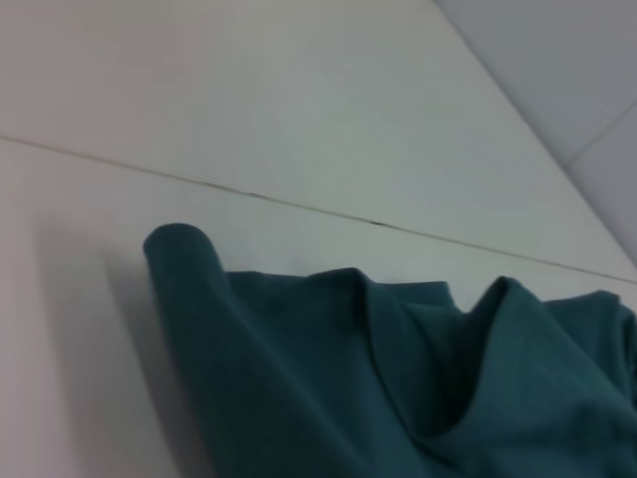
<question>which is nearer, pixel (x=473, y=88) or pixel (x=459, y=263)
A. pixel (x=473, y=88)
B. pixel (x=459, y=263)</question>
<answer>B.</answer>
<question>From the camera's viewpoint, is pixel (x=6, y=426) closer in than pixel (x=469, y=31)?
A. Yes
B. No</question>
<answer>A.</answer>
<question>depth of pixel (x=321, y=91)
A. 22 inches
B. 11 inches
C. 6 inches</question>
<answer>A.</answer>
<question>So how far away from us is pixel (x=78, y=109) in this picture?
A. 7 inches
B. 13 inches
C. 5 inches
D. 9 inches</question>
<answer>B.</answer>
